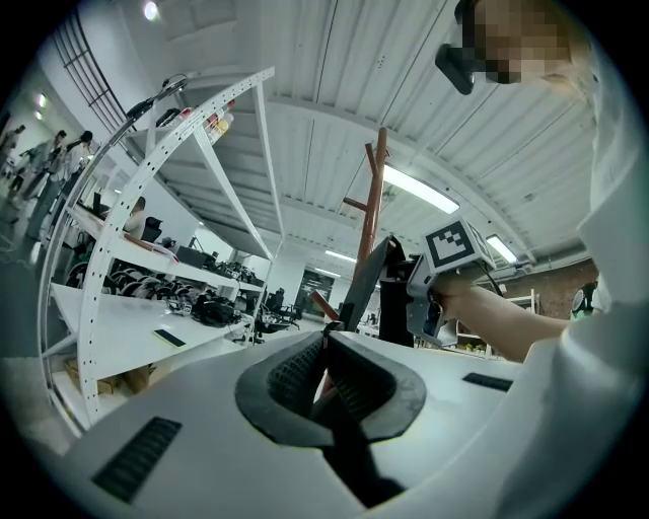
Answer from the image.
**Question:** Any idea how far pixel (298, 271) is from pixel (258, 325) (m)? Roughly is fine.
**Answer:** About 3.1 meters

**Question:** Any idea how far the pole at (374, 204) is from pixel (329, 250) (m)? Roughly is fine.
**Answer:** About 4.2 meters

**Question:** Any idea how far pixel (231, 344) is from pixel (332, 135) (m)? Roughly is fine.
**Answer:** About 2.9 meters

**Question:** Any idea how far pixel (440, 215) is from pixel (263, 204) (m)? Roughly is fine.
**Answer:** About 2.7 meters

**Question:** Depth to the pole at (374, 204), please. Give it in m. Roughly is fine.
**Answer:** About 0.4 meters

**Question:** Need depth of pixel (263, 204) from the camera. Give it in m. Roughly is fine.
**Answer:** About 1.5 meters

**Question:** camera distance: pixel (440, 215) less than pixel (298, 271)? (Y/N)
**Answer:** Y

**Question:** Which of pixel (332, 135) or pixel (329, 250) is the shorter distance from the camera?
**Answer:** Pixel (332, 135)

